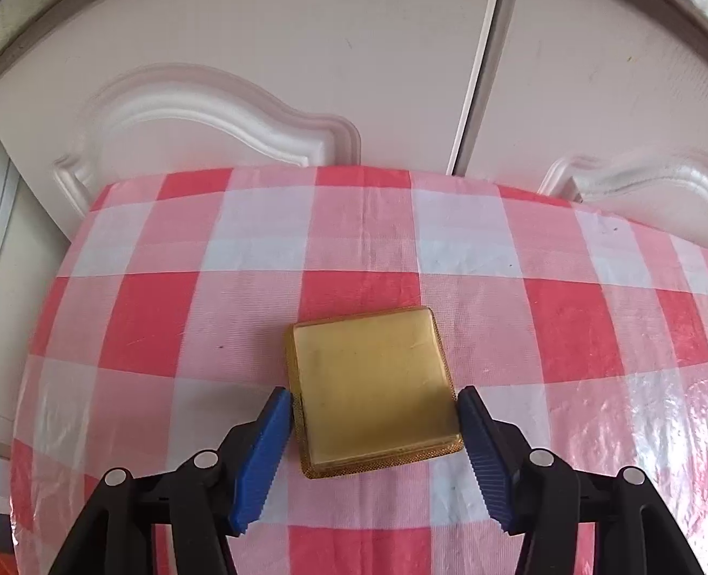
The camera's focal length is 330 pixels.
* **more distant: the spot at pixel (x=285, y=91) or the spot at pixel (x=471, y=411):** the spot at pixel (x=285, y=91)
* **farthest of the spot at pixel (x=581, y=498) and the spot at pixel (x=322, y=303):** the spot at pixel (x=322, y=303)
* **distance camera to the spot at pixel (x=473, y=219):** 175 mm
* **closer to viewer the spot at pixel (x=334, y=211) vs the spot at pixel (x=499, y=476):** the spot at pixel (x=499, y=476)
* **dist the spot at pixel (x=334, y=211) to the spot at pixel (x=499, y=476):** 148 mm
